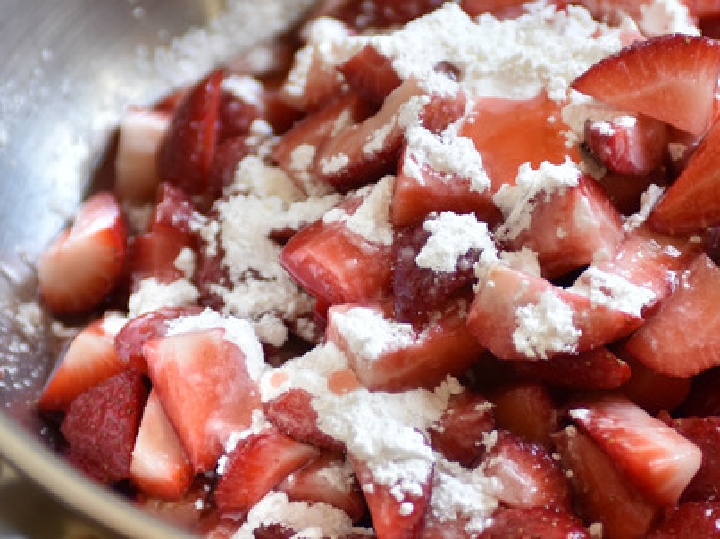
Operator: How far is the chopped strawberry near <538, 316> from where the picture was taken?
Robot: 286 millimeters.
Operator: Could you tell me how long the chopped strawberry near <538, 316> is in the real world?
Robot: 25 millimeters.
